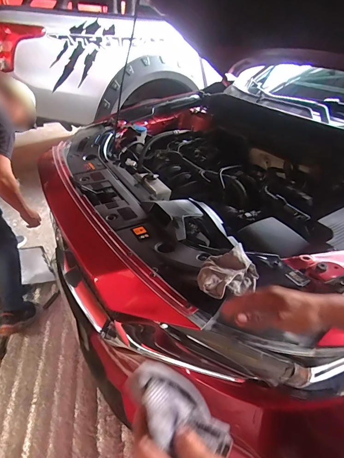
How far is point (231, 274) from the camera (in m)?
0.627
